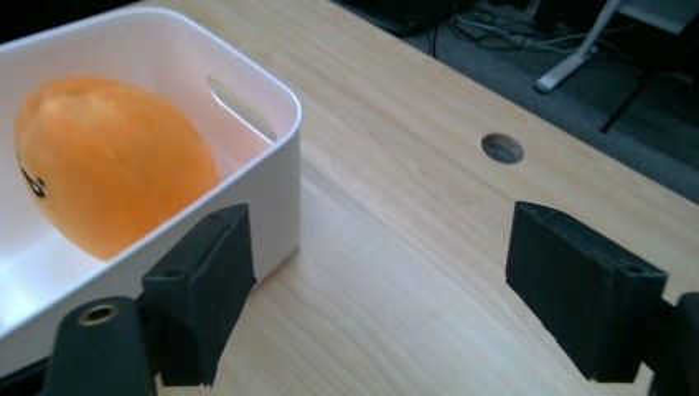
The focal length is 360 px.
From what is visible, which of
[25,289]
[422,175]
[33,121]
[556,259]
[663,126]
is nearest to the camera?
[556,259]

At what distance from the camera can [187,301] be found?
0.200 feet

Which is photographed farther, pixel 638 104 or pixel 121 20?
pixel 638 104

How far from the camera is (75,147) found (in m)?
0.19

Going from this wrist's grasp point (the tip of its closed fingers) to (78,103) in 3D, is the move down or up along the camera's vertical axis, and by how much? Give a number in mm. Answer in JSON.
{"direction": "up", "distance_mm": 58}

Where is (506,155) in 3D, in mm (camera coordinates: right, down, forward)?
(186, -49, 422)

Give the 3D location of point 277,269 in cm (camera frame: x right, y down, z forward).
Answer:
(-6.1, 6.2, 30.9)

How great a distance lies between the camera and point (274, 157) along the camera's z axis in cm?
19.3

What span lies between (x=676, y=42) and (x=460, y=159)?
5.299 feet

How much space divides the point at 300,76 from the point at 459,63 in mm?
1387

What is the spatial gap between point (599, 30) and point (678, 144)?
0.58 meters

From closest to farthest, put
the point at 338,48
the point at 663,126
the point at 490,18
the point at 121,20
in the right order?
the point at 121,20
the point at 338,48
the point at 663,126
the point at 490,18

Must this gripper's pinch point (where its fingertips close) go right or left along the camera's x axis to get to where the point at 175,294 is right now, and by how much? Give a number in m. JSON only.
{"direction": "left", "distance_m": 0.038}

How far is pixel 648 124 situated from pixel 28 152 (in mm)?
1967

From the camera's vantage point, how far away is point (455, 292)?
1.017ft

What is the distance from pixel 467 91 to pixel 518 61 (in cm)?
146.5

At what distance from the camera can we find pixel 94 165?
199 mm

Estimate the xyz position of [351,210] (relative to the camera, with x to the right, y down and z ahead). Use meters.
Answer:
(0.003, 0.012, 0.352)

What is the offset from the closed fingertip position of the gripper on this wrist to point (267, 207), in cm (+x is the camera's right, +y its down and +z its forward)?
(-5.9, -0.1, 10.9)

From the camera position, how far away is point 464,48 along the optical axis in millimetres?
1720

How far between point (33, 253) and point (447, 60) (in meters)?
1.68

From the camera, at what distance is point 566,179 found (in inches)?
15.70

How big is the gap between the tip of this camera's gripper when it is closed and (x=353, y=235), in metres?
0.23

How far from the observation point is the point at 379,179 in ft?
1.24

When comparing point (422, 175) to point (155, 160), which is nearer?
point (155, 160)

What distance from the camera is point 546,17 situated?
1.83 metres

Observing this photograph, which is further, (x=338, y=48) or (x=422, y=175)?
(x=338, y=48)
